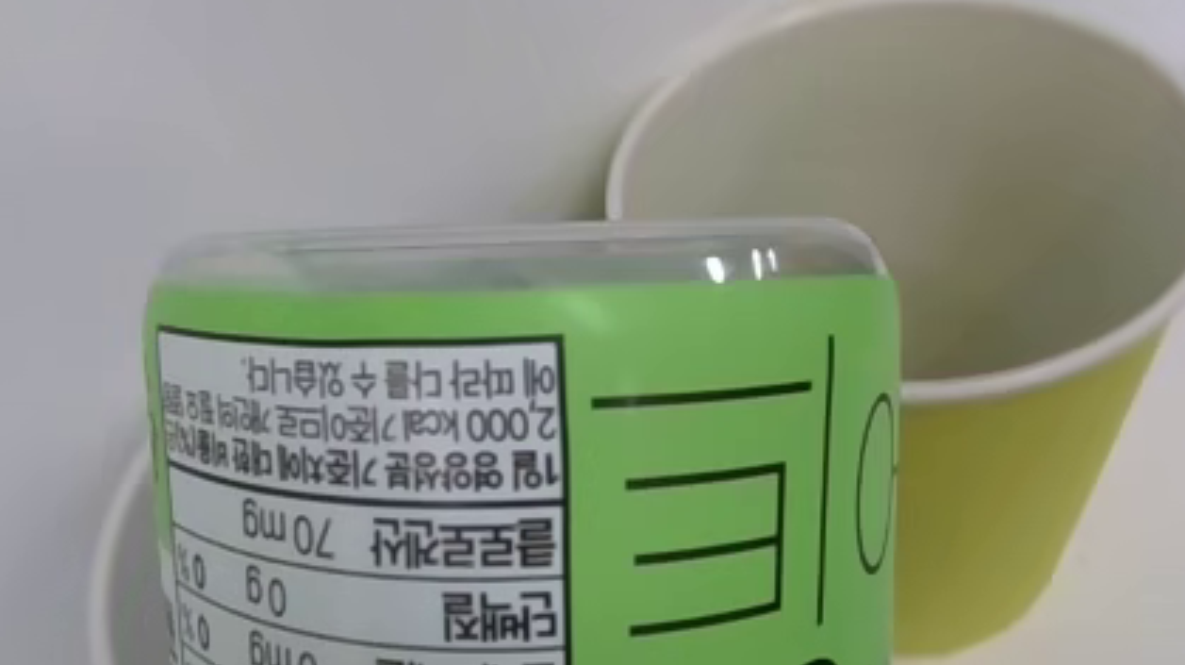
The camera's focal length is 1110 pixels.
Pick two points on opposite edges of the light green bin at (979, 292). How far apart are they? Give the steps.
Real span ≈ 20.4 cm
Edges: (806, 13), (1104, 460)
Span in the image = √((1104 - 806)² + (460 - 13)²) = 537 px
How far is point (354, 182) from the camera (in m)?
0.387
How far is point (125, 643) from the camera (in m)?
0.337
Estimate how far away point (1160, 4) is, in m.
0.607
